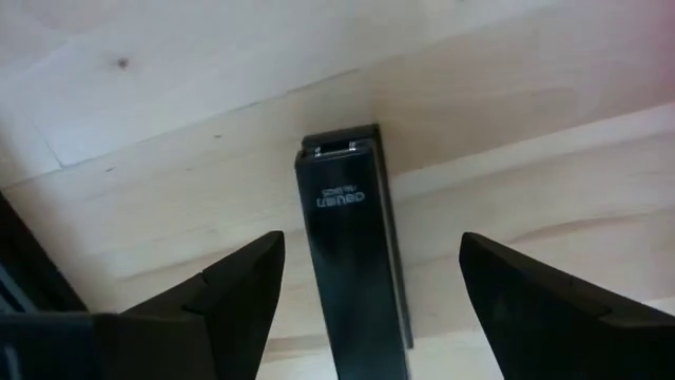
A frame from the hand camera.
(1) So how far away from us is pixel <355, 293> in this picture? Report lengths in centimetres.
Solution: 12.6 cm
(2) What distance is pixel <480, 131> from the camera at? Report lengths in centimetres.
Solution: 14.0 cm
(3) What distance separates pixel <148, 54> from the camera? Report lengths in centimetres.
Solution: 14.1 cm
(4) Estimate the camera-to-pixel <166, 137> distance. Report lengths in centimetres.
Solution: 15.4 cm
